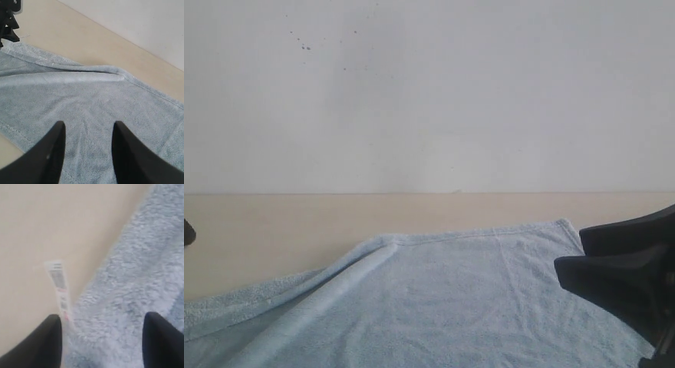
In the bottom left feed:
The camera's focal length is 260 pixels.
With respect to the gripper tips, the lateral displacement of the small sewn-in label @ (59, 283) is 0.038 meters to the left.
